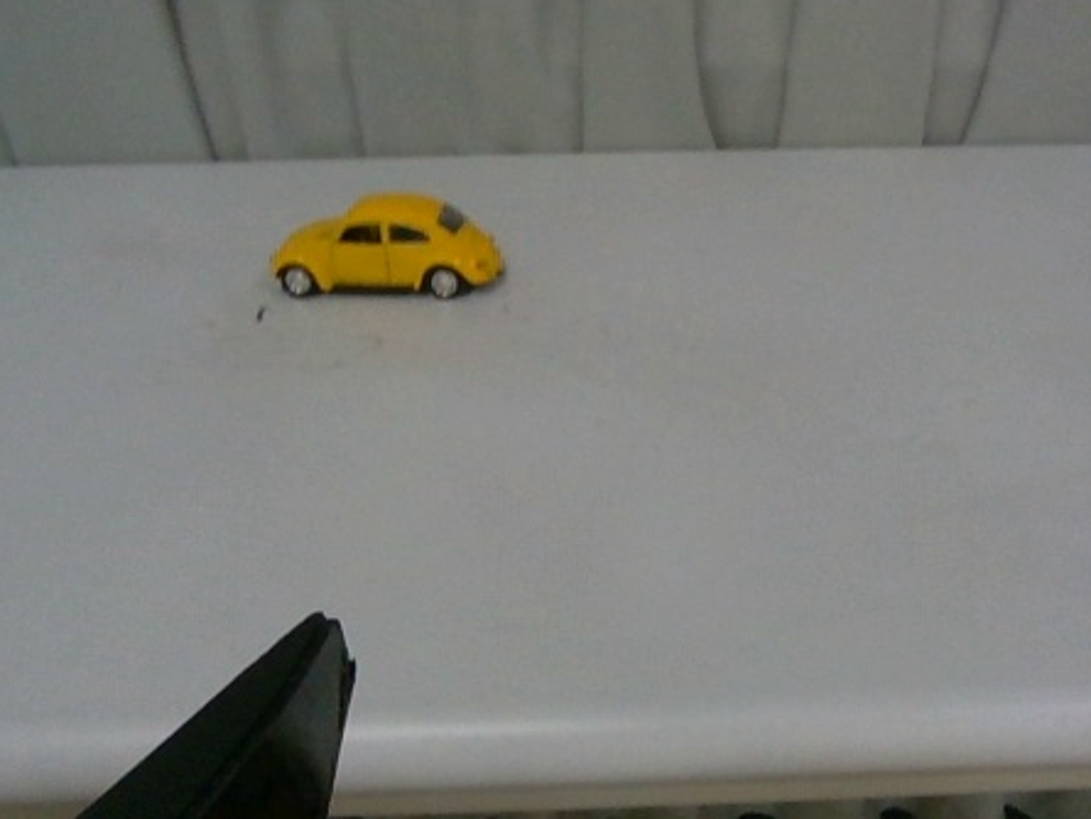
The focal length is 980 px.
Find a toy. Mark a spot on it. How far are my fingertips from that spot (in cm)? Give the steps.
Where the fingertips would meet: pixel (695, 621), depth ≈ 10.0 cm
Toy: pixel (398, 241), depth ≈ 51.0 cm
Forward = object depth - fingertip depth = 51.0 - 10.0 = 41.0 cm
Right of the fingertips ≈ -12.3 cm
Down from the fingertips ≈ -10.6 cm
Total distance = √(forward² + right² + down²) = √(41.0² + (-12.3)² + (-10.6)²) = 44.1 cm
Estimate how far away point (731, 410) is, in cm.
45.9
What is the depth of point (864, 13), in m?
0.638
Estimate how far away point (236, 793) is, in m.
0.077
